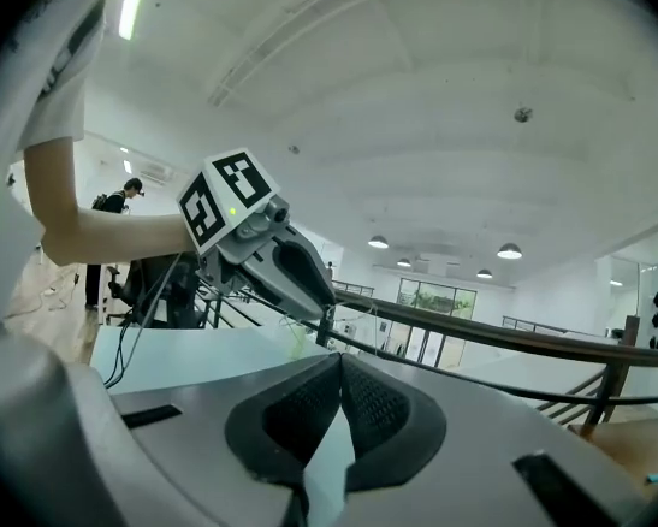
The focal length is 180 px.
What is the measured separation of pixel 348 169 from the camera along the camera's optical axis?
384.3 centimetres

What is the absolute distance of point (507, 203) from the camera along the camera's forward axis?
2806mm

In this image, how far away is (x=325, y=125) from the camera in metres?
2.779

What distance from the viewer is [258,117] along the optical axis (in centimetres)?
277.8

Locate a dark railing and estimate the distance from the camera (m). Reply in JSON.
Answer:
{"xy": [503, 338], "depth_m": 0.461}

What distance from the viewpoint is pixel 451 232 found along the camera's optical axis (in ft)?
15.589

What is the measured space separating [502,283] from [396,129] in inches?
236.63

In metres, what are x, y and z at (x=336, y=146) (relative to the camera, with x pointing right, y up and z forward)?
(0.114, 2.330, 3.237)

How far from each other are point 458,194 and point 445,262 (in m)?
2.908

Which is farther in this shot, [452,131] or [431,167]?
[431,167]

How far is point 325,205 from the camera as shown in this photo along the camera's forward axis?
522.9 cm

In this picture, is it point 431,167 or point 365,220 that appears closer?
point 431,167

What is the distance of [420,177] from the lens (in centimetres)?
332.3

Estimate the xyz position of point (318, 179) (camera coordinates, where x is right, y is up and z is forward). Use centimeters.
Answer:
(-30.0, 217.2, 447.5)

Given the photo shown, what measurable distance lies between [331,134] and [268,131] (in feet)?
4.240

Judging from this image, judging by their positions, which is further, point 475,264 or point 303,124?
point 475,264

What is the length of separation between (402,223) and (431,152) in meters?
2.841

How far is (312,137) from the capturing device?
10.310ft
